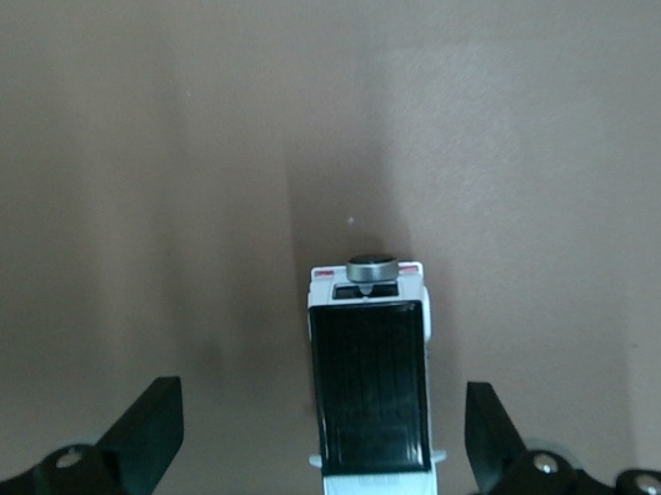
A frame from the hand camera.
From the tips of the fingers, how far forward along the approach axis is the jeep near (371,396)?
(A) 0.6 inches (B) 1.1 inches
(A)
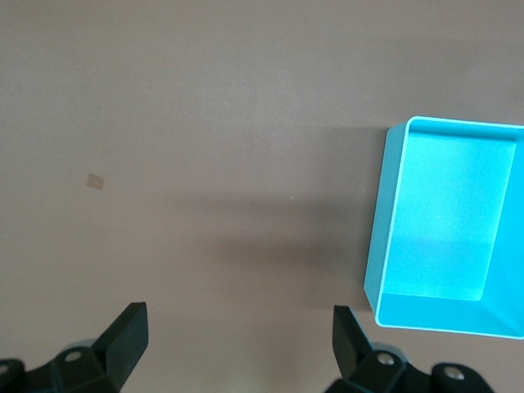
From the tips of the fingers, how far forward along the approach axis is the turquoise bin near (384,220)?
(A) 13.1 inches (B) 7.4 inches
(A)
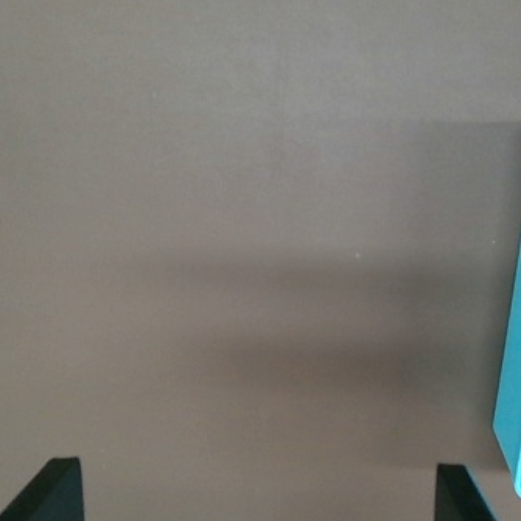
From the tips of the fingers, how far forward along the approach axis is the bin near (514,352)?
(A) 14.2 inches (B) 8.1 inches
(A)
